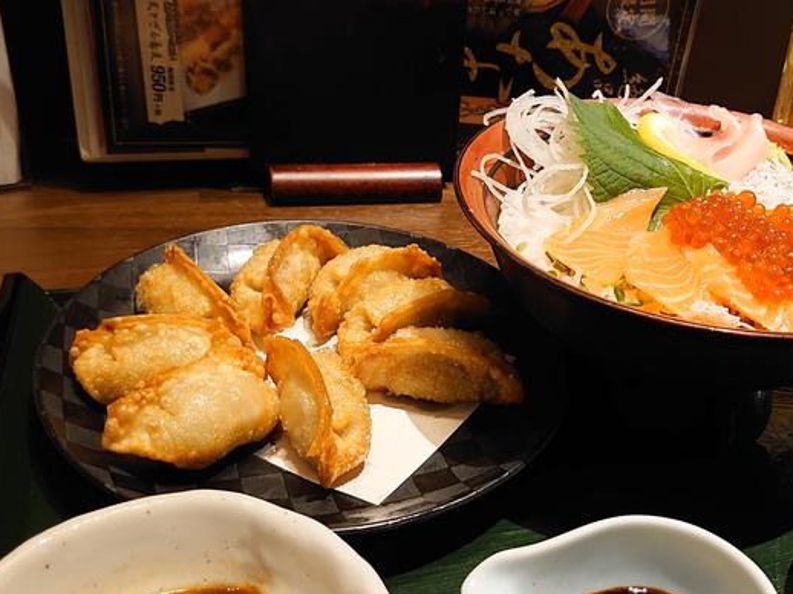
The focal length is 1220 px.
Depth estimate for the spot at <602, 127>, please.
Options: 56.8 centimeters | 34.9 centimeters

56.8 centimeters

Measure the straight-line distance from the black plate at <254, 476> to the sashimi rice bowl at <700, 221>.
Options: 79.1 centimeters | 152.4 centimeters | 41.1 centimeters | 21.3 centimeters

21.3 centimeters

Q: distance between the red rim bowl at <694, 337> and the golden fried dumpling at <147, 351>?
Options: 22.5 centimeters | 11.5 centimeters | 43.9 centimeters | 85.9 centimeters

22.5 centimeters

